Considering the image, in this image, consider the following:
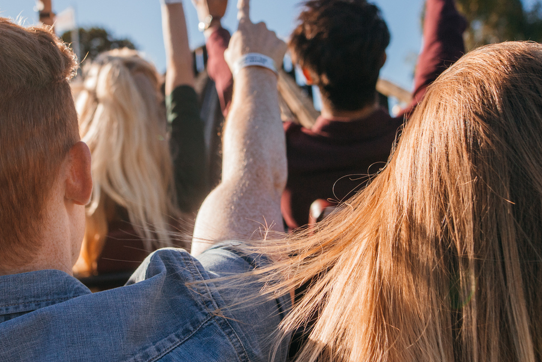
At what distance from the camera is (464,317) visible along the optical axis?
0.91 m

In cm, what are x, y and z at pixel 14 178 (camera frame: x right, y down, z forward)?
(-41, 0, 95)

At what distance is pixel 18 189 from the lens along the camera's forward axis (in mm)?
960

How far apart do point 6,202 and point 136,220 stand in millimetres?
1068

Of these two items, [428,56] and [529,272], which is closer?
[529,272]

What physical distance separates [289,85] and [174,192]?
42.8 inches

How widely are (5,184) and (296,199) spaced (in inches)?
50.1

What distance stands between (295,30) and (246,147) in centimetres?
92

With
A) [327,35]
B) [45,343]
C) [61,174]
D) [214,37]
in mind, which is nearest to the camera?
[45,343]

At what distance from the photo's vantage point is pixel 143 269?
39.4 inches

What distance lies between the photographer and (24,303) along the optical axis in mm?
942

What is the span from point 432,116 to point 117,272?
1328 millimetres

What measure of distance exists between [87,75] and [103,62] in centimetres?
10

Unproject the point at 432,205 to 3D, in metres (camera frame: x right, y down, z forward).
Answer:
(0.24, 0.04, 0.95)

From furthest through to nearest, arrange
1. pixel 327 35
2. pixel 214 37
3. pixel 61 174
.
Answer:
pixel 214 37
pixel 327 35
pixel 61 174

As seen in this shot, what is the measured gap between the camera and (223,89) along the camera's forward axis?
2230mm

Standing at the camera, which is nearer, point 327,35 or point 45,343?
point 45,343

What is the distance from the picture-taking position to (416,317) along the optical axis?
93cm

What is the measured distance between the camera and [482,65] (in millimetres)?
1032

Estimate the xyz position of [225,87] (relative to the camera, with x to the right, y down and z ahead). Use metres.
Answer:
(-0.17, -0.34, 2.24)

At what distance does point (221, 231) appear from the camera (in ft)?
4.43

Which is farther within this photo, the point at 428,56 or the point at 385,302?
the point at 428,56

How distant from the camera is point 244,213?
4.52 ft
